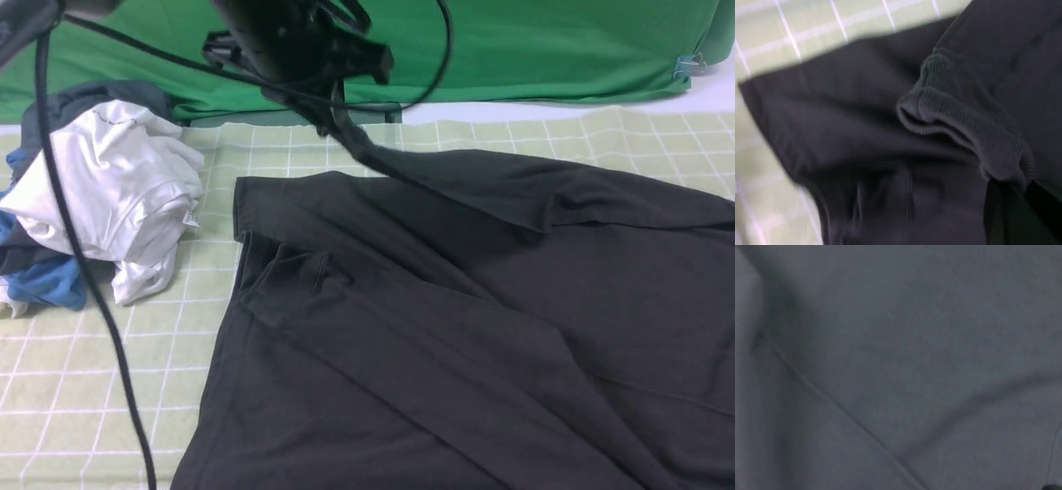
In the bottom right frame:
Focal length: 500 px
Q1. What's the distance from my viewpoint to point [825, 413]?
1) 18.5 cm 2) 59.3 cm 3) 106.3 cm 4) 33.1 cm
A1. 4)

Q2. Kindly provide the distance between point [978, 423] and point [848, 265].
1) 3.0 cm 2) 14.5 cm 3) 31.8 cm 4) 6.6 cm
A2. 2)

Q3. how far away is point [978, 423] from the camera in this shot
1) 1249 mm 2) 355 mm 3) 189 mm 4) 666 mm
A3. 2)

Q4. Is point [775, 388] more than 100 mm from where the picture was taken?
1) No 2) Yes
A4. 2)

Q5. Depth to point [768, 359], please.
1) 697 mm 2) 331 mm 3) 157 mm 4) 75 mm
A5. 2)

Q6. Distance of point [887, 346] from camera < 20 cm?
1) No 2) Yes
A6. 1)

